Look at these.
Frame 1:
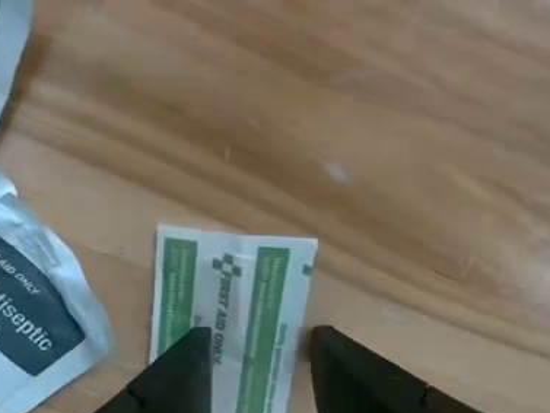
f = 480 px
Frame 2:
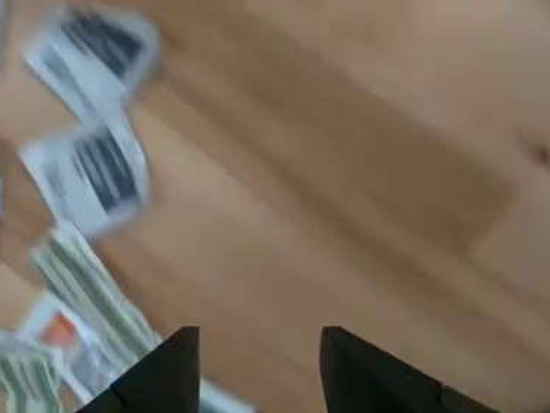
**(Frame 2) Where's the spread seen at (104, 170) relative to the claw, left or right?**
That's left.

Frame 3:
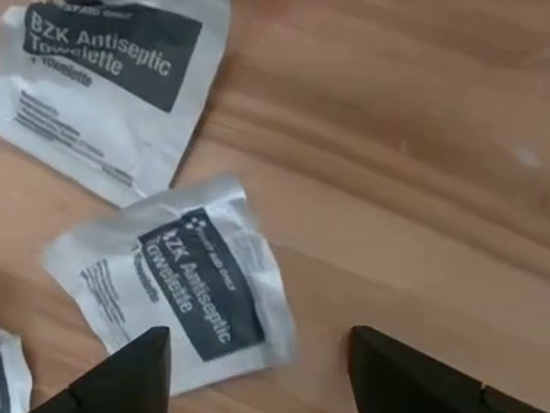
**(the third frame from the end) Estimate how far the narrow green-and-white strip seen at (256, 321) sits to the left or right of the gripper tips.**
0.3 cm left, roughly.

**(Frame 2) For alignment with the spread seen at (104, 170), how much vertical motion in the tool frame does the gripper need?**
The spread seen at (104, 170) is 2.0 cm up.

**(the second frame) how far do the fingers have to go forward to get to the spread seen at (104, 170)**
Estimated 12.2 cm.

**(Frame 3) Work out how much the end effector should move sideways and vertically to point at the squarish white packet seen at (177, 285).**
That's 2.1 cm left and 1.2 cm up.

